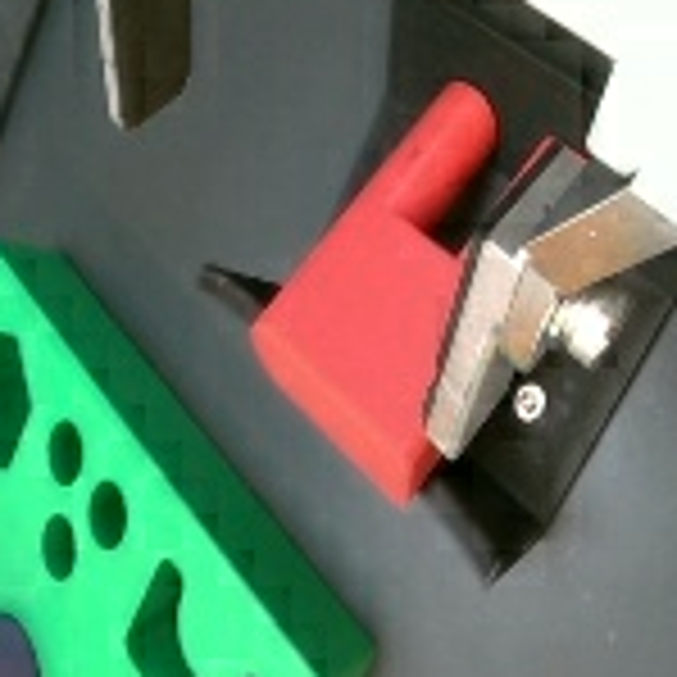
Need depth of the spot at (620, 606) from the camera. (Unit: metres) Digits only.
0.25

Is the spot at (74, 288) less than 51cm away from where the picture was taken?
yes

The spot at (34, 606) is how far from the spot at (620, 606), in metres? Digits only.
0.24

